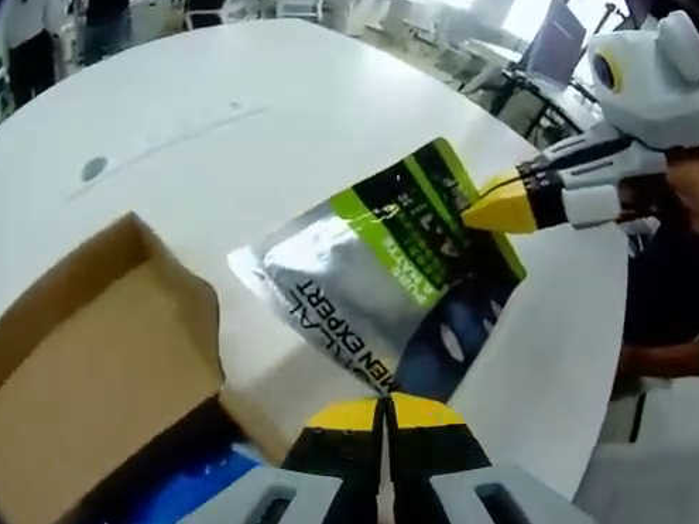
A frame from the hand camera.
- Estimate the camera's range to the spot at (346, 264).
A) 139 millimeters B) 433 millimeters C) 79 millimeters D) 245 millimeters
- A) 139 millimeters
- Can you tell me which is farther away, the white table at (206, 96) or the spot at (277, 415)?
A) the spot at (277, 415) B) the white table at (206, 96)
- B) the white table at (206, 96)
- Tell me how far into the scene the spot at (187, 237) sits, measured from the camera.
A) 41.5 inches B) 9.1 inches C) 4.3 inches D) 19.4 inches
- B) 9.1 inches
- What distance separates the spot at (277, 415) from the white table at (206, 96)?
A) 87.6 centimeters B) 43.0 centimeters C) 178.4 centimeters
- B) 43.0 centimeters
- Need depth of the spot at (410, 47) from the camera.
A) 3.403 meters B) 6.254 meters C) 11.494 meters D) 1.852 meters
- A) 3.403 meters
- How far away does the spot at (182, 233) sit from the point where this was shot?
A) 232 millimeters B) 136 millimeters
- A) 232 millimeters
